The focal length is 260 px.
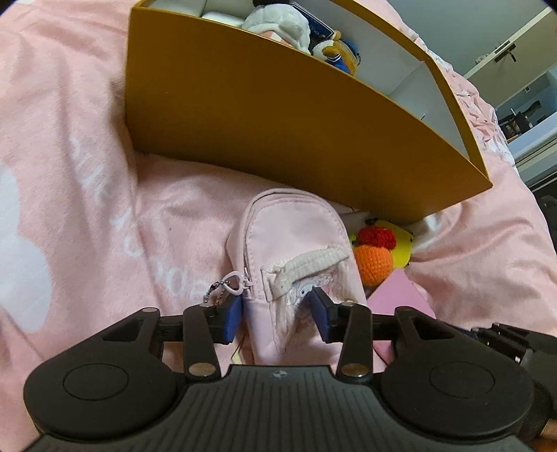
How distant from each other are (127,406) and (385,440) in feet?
0.18

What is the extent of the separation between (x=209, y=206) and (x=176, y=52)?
0.328 ft

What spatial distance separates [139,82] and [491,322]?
348 mm

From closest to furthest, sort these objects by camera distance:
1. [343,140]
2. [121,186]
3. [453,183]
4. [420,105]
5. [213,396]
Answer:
[213,396] → [121,186] → [343,140] → [453,183] → [420,105]

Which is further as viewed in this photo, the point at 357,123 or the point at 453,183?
the point at 453,183

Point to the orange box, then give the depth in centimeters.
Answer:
[279, 132], 15.1 centimeters

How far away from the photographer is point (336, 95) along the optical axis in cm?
12.2

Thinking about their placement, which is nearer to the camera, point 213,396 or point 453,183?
point 213,396

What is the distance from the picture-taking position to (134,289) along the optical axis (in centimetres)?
12.4

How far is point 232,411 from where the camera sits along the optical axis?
46 mm

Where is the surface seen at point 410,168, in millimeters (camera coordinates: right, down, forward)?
(100, -48, 175)

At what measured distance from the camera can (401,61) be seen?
10.58 inches

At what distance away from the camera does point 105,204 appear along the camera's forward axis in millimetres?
117

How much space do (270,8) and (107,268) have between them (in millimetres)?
261

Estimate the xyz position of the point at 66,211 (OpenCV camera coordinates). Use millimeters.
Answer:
(-100, -9, 91)

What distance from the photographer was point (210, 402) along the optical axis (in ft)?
0.16

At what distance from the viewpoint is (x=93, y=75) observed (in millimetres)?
109

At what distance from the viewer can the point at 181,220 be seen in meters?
0.15
